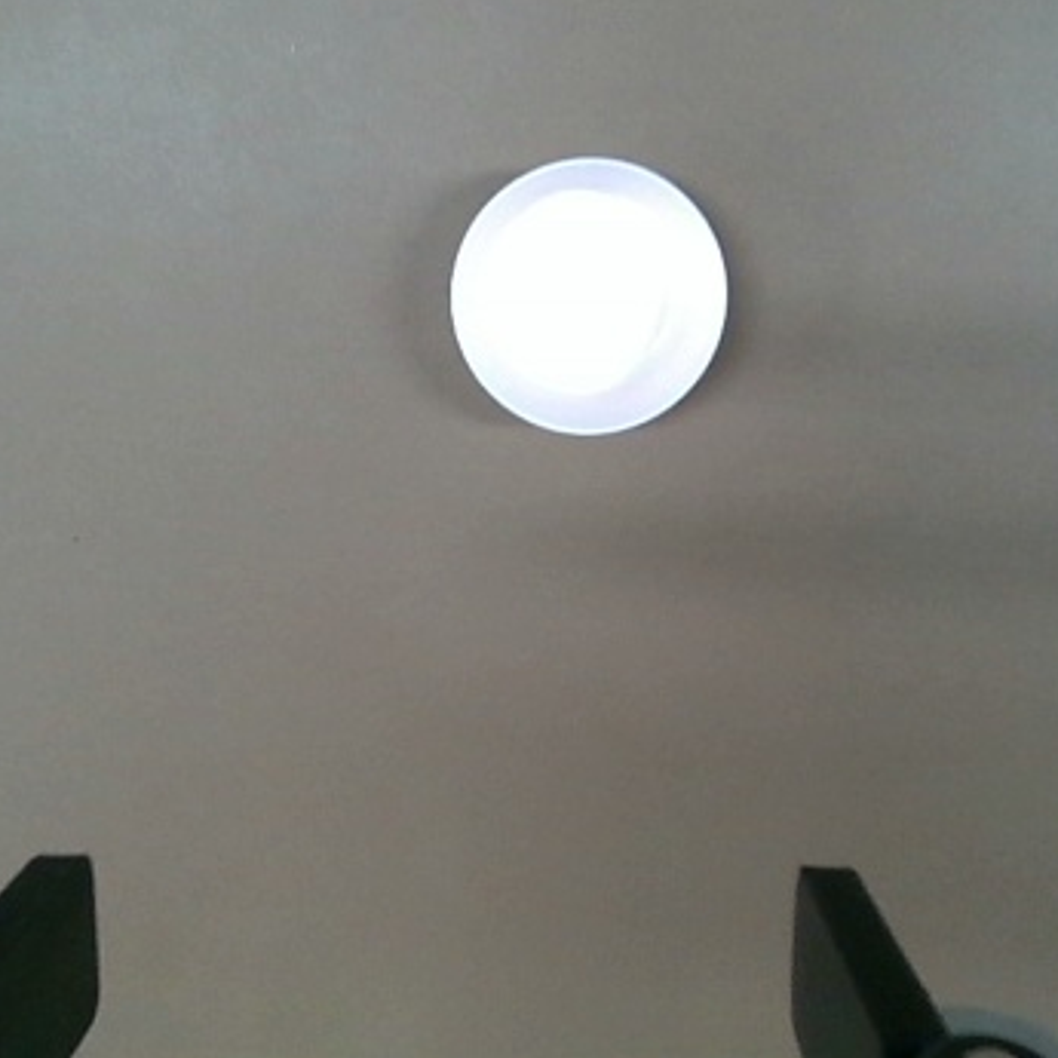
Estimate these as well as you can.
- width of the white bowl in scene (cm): 12.3
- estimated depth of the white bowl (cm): 55.3
